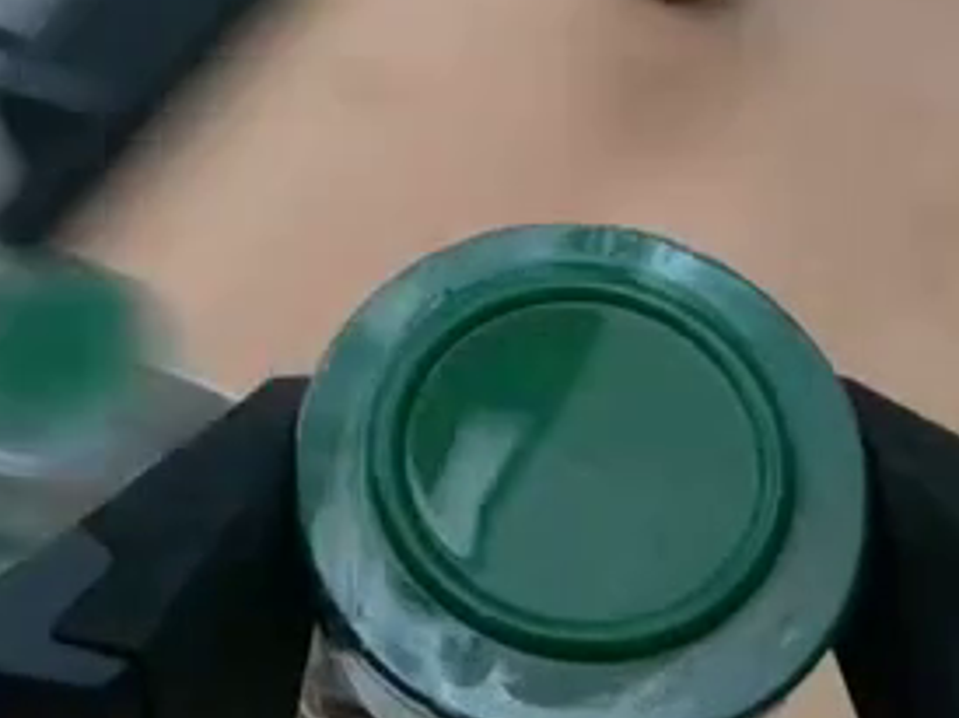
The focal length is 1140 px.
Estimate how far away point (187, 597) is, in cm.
6.6
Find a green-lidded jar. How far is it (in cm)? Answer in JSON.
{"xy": [586, 488], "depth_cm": 8.1}
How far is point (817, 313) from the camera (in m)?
0.36
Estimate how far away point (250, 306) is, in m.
0.36
